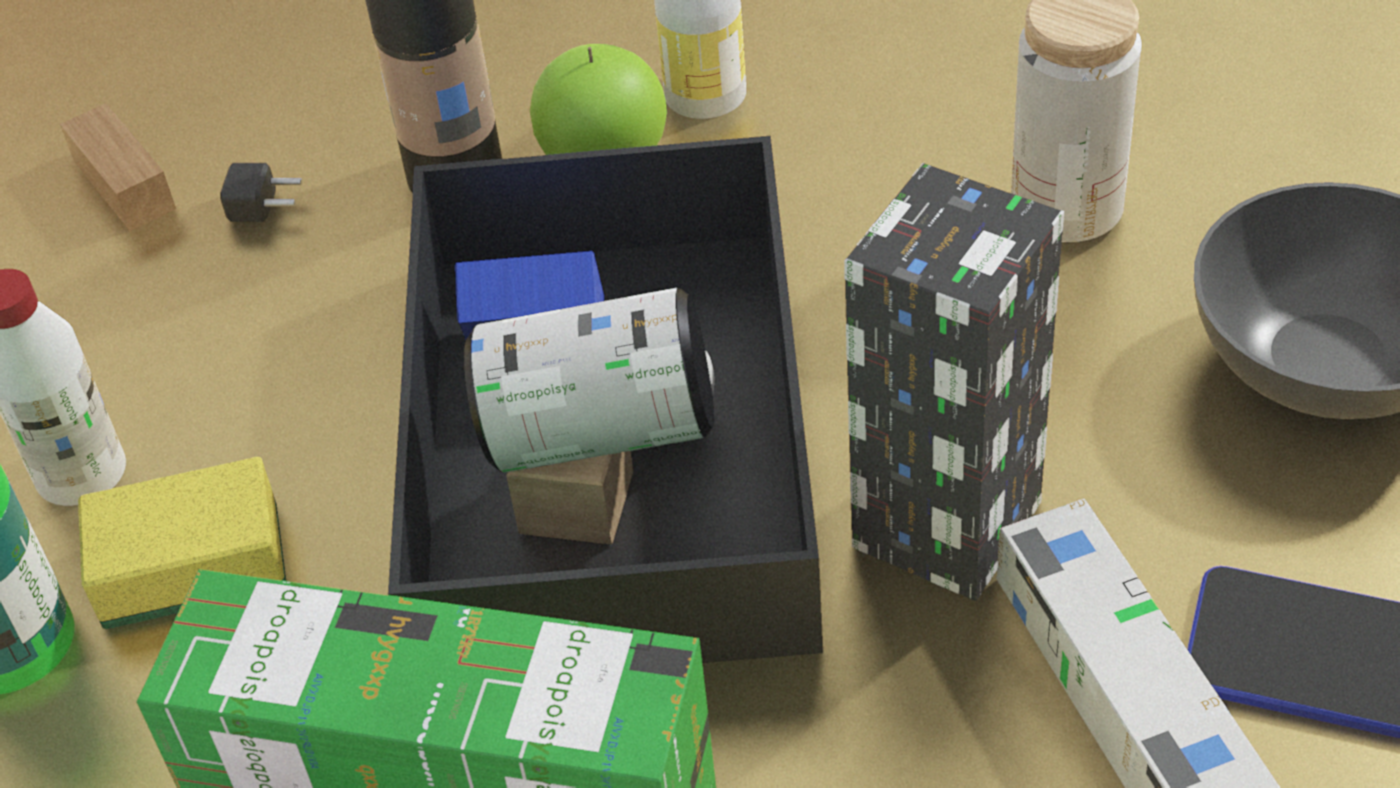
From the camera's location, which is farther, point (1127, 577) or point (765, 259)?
point (765, 259)

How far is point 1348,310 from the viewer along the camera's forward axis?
1.142 meters

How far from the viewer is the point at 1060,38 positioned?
3.609 ft

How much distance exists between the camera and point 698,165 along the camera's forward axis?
1.174 metres

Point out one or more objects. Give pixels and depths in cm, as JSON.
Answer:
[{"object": "sponge", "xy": [175, 538], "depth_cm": 104.6}, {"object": "charger", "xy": [252, 192], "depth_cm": 124.2}]

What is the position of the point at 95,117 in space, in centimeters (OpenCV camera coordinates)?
(-37.3, -17.1, 129.1)

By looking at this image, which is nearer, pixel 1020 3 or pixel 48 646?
pixel 48 646

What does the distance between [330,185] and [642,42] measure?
0.226 meters

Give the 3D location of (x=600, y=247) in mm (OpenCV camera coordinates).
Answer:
(-58, -85, 1216)

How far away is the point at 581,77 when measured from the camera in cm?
121.6

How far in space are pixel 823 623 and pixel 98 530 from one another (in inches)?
14.45

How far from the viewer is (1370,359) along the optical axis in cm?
111.8

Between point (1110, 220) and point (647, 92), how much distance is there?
0.278 m

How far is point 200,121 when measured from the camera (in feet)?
4.362

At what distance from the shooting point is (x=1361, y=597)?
3.309ft

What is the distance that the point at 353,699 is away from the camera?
2.695 ft

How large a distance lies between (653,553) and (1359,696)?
0.348 m
